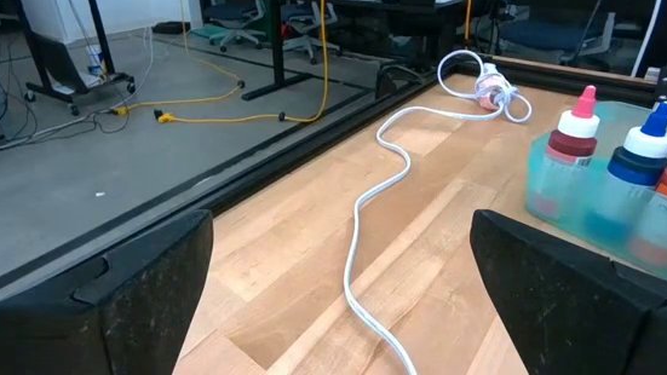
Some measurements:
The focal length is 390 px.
### Distance the end effector must still advance to draw level with the white cap at 579,127?
8.4 inches

### L/R offset to the white cap at 579,127 from the tips?
Right by 8.2 inches

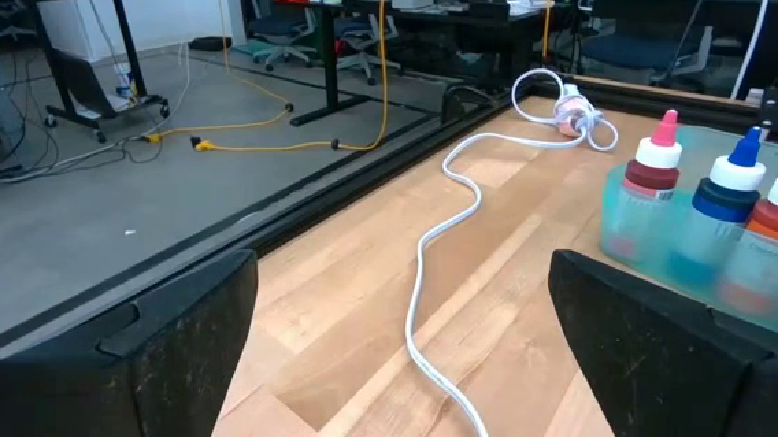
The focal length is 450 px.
### Distance the end effector must still advance to draw level with the white cap at 736,177?
7.3 inches

### L/R offset to the white cap at 736,177 from the tips?
Right by 9.3 inches

